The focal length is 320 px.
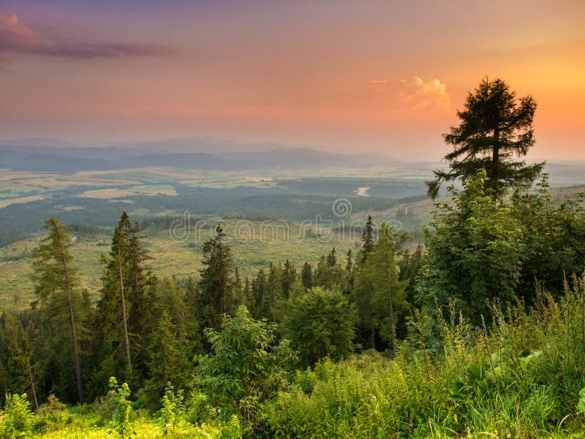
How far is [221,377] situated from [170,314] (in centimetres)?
3083

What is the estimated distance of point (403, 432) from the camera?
3.82m

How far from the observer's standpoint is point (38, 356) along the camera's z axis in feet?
144

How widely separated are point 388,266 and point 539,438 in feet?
83.7

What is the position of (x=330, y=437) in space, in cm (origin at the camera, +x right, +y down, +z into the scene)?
(53, 302, 437)

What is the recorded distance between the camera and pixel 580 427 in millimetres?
3061

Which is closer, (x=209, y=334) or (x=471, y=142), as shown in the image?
(x=209, y=334)

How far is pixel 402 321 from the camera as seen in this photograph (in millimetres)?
32343

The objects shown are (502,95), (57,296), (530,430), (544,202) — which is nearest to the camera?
(530,430)

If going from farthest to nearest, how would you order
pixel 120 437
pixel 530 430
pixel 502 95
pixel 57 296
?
pixel 57 296
pixel 502 95
pixel 120 437
pixel 530 430

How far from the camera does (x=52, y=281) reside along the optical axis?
889 inches

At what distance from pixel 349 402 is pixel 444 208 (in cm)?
693

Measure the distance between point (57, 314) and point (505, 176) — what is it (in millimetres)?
30701

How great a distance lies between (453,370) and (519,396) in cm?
78

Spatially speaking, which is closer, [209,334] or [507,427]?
[507,427]

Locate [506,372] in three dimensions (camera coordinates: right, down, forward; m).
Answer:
(2.61, 1.87, 3.86)

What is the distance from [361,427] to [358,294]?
3104 cm

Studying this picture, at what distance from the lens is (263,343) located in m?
7.55

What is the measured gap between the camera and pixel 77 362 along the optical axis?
23.9 metres

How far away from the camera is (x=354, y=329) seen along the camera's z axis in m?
29.5

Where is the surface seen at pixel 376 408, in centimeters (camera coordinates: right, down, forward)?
(102, 229, 383)

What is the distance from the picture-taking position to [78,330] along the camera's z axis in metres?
25.4

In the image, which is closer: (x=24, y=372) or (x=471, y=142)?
(x=471, y=142)
